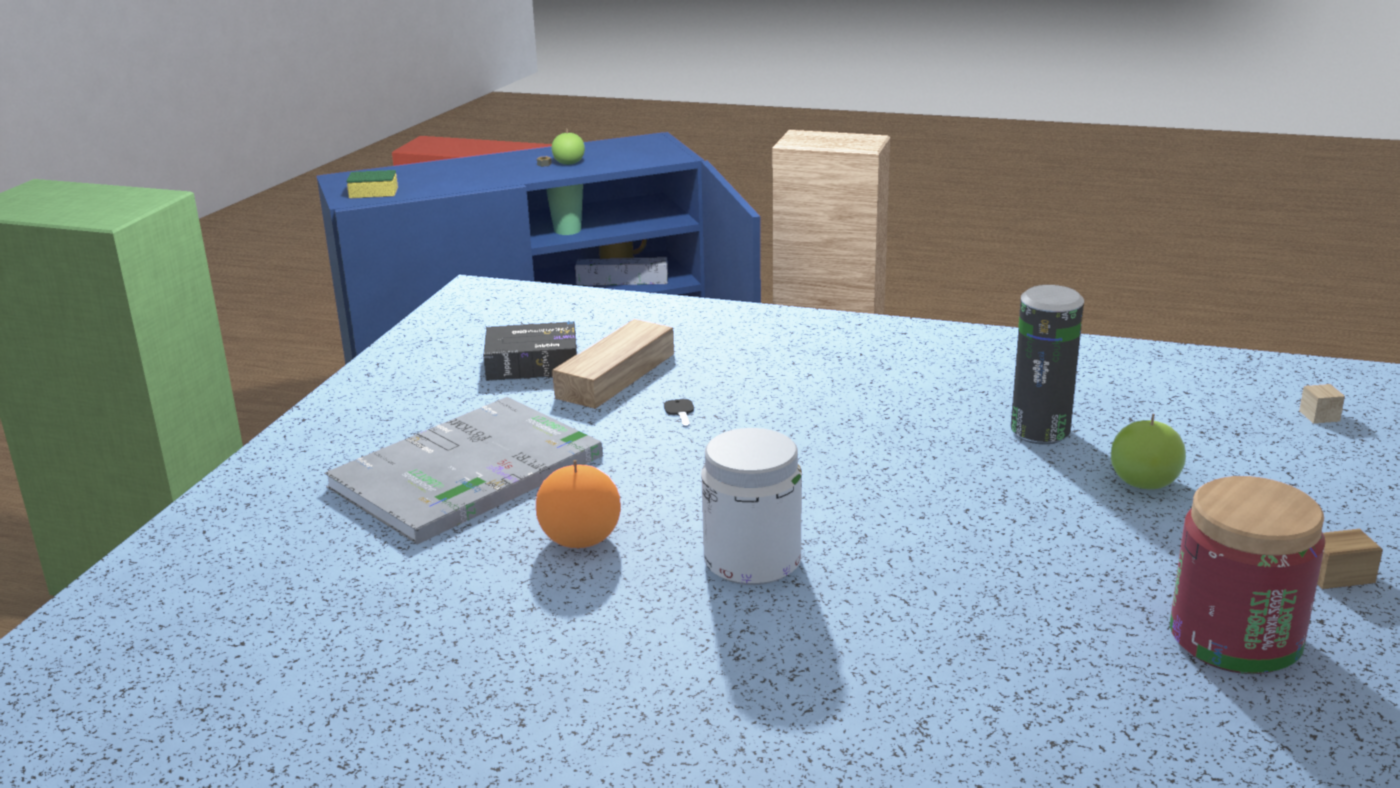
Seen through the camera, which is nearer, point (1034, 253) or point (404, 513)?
point (404, 513)

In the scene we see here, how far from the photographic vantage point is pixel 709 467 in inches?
40.39

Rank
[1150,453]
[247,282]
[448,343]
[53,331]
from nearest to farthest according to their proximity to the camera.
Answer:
[1150,453]
[448,343]
[53,331]
[247,282]

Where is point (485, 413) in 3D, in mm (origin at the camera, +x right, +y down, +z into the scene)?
(-198, 18, 1289)

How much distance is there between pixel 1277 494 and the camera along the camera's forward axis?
937 millimetres

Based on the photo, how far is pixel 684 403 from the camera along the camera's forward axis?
4.341 ft

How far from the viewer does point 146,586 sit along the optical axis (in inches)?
42.20

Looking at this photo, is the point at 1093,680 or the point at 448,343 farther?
the point at 448,343

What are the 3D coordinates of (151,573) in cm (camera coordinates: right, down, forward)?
(-42.8, 14.0, 108.8)

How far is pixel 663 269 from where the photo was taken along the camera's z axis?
2917mm

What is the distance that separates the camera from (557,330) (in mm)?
1420

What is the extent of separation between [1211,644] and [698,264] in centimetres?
205.9

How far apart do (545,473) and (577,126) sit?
457.9 centimetres

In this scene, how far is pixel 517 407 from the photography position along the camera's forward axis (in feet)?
4.261

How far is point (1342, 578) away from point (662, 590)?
1.641 feet

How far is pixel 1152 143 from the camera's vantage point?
204.26 inches

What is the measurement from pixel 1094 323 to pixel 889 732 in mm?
2993
